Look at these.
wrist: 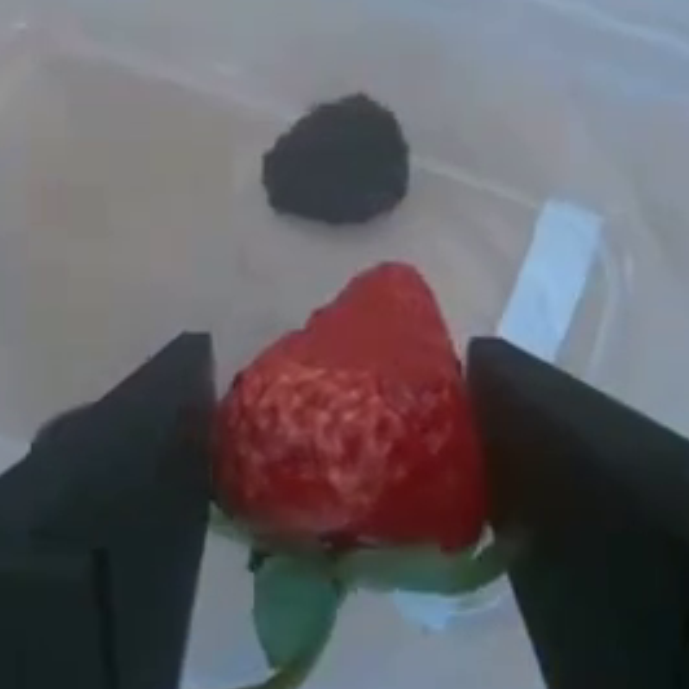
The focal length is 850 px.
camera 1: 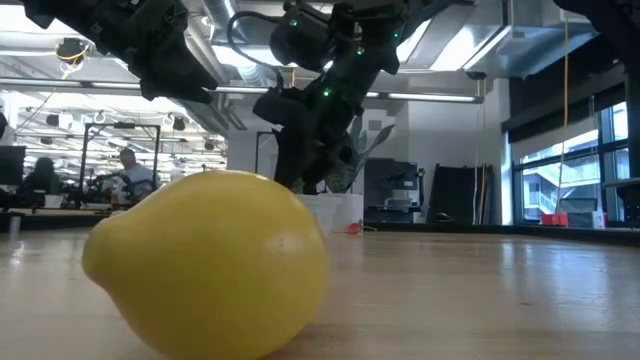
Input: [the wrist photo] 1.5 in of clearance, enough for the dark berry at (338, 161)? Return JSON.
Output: {"value": true}
